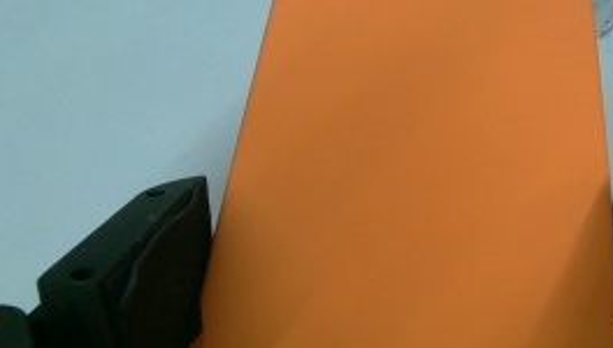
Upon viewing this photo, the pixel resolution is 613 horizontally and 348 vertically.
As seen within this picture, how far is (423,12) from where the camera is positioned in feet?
0.355

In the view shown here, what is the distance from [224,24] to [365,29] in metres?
0.137

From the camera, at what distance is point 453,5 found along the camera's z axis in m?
0.108

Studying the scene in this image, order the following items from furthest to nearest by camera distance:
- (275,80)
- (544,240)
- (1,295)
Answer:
(1,295), (275,80), (544,240)

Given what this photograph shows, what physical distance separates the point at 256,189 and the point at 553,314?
5.7 centimetres

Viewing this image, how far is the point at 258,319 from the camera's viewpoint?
0.084 meters

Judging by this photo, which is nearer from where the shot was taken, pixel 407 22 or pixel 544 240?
pixel 544 240

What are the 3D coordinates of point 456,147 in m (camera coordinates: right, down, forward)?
(0.028, -0.005, 0.093)

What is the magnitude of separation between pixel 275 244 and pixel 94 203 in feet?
0.431

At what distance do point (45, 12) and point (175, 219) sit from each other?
196 mm

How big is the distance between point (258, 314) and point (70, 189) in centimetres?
14.3

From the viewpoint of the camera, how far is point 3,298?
0.609 feet

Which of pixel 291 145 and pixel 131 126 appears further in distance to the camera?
pixel 131 126

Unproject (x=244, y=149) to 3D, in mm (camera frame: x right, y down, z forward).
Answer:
(-11, -4, 98)

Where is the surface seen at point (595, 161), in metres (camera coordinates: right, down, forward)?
(0.055, -0.003, 0.089)

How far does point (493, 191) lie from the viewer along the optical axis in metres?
0.089

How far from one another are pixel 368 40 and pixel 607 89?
0.153 meters

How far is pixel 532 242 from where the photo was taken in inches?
3.30

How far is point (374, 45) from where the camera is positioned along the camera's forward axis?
10.6 cm

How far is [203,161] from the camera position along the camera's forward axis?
0.203 meters

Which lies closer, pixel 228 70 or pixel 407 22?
pixel 407 22

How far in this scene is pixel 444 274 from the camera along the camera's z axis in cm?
8.3

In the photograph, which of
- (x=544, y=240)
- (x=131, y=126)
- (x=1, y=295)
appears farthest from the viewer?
(x=131, y=126)
